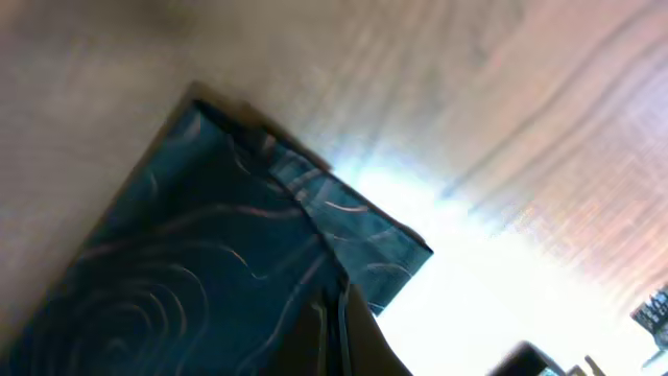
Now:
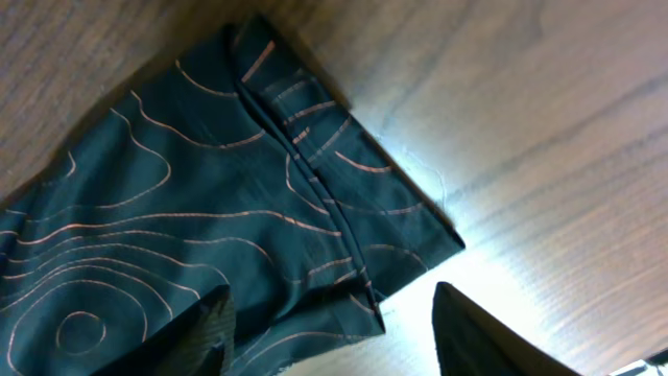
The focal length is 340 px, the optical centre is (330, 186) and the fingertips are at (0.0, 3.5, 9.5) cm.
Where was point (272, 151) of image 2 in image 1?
[285, 214]
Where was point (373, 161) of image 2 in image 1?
[353, 203]
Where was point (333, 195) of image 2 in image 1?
[331, 233]
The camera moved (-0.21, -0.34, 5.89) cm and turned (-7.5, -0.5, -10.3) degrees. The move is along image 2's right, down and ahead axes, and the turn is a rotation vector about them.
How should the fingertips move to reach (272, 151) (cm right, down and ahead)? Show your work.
Match in image 1: (285, 214)
Lens distortion: small, but the point shifts too little to triangulate reliably
Depth by eye ≈ 13.5 cm
Right of the camera = (x - centre x) × depth / focal length = (272 - 330) × 13.5 / 340 = -2.3 cm
Down from the camera = (y - centre y) × depth / focal length = (151 - 186) × 13.5 / 340 = -1.4 cm
From the fingertips = (right, down, depth) - fingertips = (-2.3, -1.4, 13.5) - (0.0, 3.5, 9.5) = (-2.3, -4.9, 4.0) cm
Would closing now pinch that exact spot? no
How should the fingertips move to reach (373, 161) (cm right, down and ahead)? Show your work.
Match in image 1: (353, 203)
Lens distortion: small
Without the rotation = (353, 203) rotated by (7.5, 0.5, 10.3) degrees = (357, 163)
Parallax in x = 357 - 373 = -16 px
Pixels from centre = 357 - 330 = 27 px
Depth = (focal length × move right - pixels from centre × move ahead) / parallax = (340 × (-0.21) - 27 × 5.89) / (-16) = (-71.4 - 159.03) / (-16) = -230.43 / (-16) = 14.4 cm
Right of the camera = (x - centre x) × depth / focal length = (373 - 330) × 14.4 / 340 = 1.8 cm
Down from the camera = (y - centre y) × depth / focal length = (161 - 186) × 14.4 / 340 = -1.1 cm
From the fingertips = (right, down, depth) - fingertips = (1.8, -1.1, 14.4) - (0.0, 3.5, 9.5) = (1.8, -4.6, 4.9) cm
Would closing now pinch that exact spot? no
